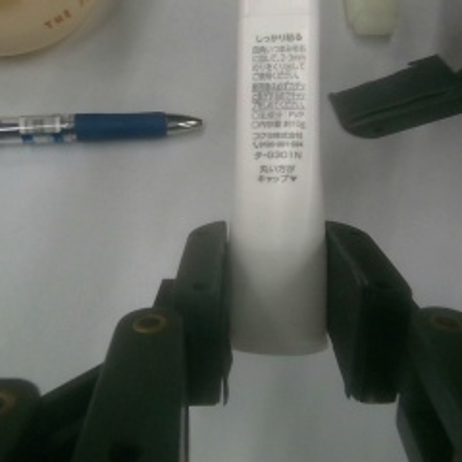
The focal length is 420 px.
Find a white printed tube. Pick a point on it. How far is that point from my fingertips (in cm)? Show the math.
Where the fingertips would meet: at (270, 258), depth ≈ 11.4 cm
White printed tube: at (278, 226), depth ≈ 9.3 cm
Ahead = object depth − fingertip depth = 9.3 − 11.4 = -2.1 cm
Right of the fingertips ≈ 0.0 cm
Down from the fingertips ≈ -0.9 cm
Straight-line distance = √(ahead² + right² + down²) = √((-2.1)² + 0.0² + (-0.9)²) = 2.3 cm
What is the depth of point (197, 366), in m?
0.075
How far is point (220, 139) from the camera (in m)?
0.195
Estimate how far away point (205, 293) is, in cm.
7.5
